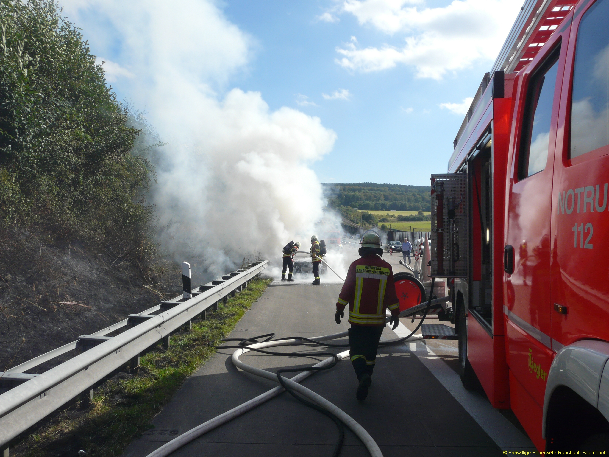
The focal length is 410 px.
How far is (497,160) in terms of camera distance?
10.9 ft

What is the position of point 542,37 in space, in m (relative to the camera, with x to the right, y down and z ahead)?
(2.03, -1.63, 3.46)

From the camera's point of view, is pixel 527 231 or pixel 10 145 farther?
pixel 10 145

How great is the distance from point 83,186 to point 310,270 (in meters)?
9.53

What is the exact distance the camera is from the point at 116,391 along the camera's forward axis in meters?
4.29

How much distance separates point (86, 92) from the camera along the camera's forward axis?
13844mm

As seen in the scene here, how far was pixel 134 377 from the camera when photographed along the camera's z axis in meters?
4.71

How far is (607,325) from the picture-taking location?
1.56m

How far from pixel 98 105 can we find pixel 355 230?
54040 millimetres

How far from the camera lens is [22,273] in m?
8.29

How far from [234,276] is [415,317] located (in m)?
4.50

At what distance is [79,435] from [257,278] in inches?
473

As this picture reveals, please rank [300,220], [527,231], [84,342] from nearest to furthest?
[527,231], [84,342], [300,220]

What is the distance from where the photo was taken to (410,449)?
3.34 metres

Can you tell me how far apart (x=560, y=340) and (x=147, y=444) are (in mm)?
3122

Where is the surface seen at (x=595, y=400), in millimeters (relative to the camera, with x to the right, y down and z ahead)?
(1094, 645, 1526)

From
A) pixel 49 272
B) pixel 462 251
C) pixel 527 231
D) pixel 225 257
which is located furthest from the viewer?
pixel 225 257

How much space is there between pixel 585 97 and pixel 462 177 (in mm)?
2947

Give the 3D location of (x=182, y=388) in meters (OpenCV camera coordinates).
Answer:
(-1.38, 1.81, 4.61)

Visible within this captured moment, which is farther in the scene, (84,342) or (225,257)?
(225,257)

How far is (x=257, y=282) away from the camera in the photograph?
47.0ft

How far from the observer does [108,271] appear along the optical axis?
10.9 m

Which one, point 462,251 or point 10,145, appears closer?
point 462,251
